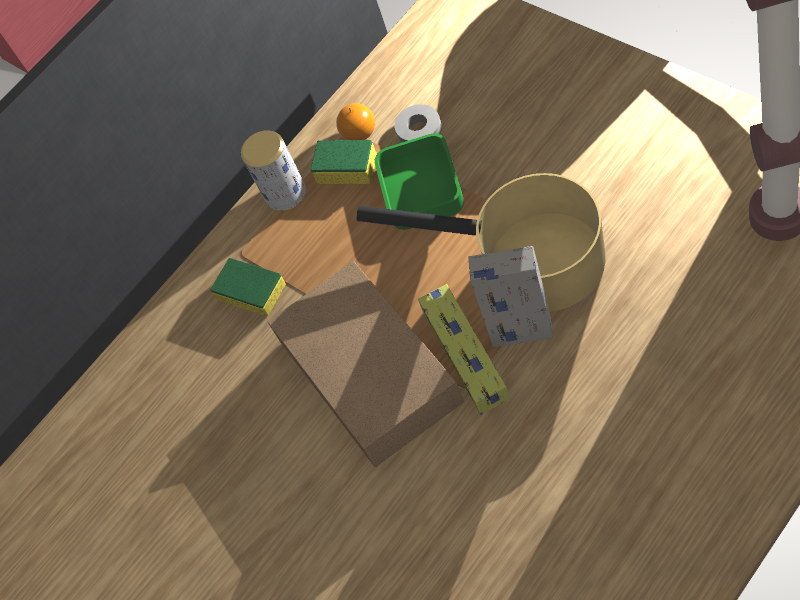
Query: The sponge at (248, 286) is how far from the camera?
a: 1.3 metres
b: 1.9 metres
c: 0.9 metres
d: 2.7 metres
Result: b: 1.9 metres
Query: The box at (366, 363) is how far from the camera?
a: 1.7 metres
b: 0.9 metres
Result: a: 1.7 metres
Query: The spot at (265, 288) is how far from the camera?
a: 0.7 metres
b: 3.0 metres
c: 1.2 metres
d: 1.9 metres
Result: d: 1.9 metres
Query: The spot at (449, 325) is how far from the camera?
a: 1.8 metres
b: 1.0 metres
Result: a: 1.8 metres
